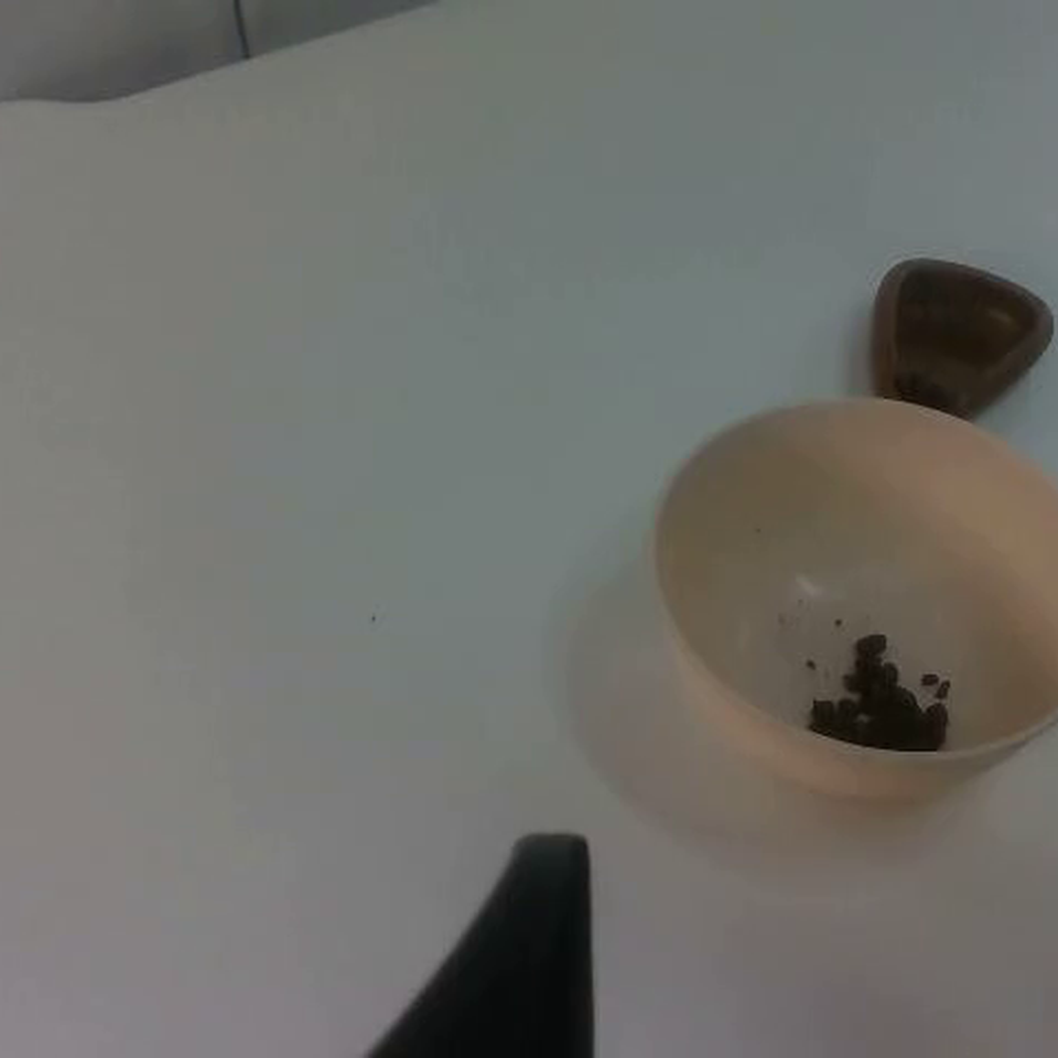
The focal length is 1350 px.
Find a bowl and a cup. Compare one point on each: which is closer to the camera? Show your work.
Bowl: at (884, 574), depth ≈ 50.0 cm
Cup: at (962, 331), depth ≈ 58.3 cm
Comparison: 50.0 < 58.3
Answer: bowl
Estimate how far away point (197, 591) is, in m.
0.489
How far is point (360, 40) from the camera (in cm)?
74.2
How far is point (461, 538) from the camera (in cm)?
51.0
